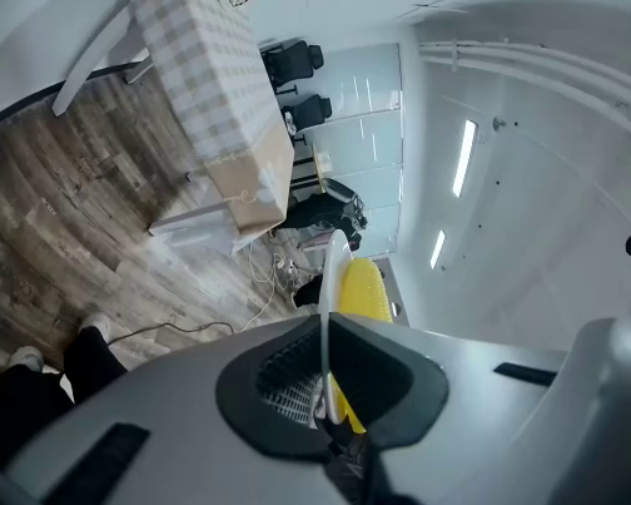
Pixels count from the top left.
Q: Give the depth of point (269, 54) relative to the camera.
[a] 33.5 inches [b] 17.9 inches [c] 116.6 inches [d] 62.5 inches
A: d
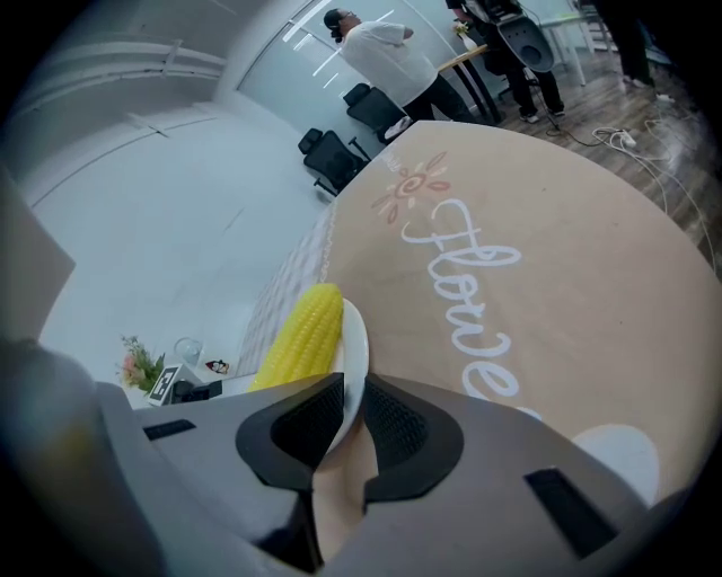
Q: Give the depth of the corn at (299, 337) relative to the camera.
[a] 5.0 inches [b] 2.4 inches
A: a
